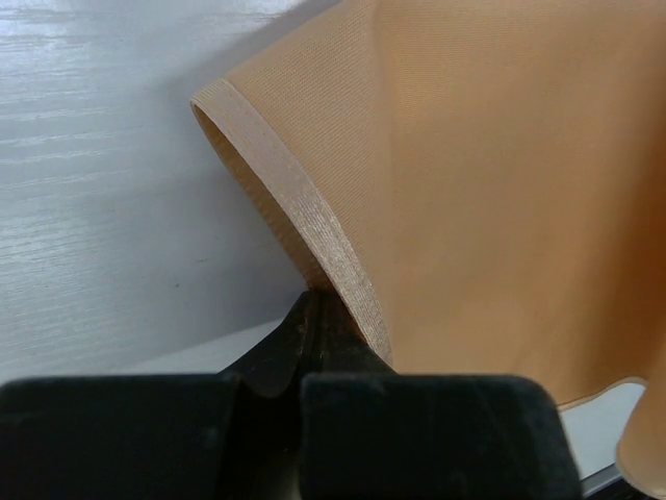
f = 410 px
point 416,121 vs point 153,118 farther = point 416,121
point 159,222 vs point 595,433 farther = point 595,433
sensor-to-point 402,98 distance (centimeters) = 12.3
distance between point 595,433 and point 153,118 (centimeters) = 38.1
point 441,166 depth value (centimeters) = 13.9
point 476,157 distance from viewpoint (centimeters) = 14.3
